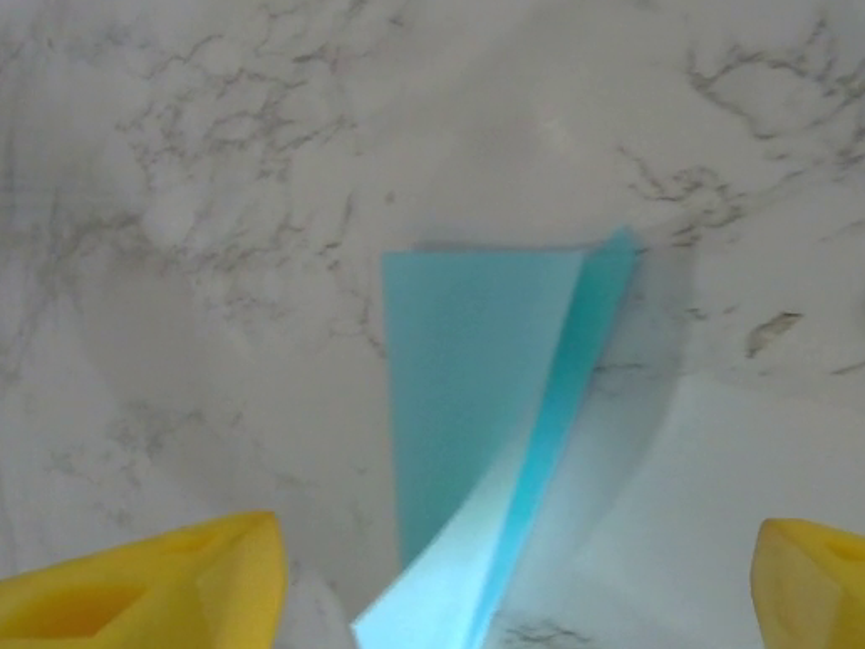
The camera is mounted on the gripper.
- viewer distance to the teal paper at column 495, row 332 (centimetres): 18.7
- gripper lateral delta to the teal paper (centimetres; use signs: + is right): -0.7
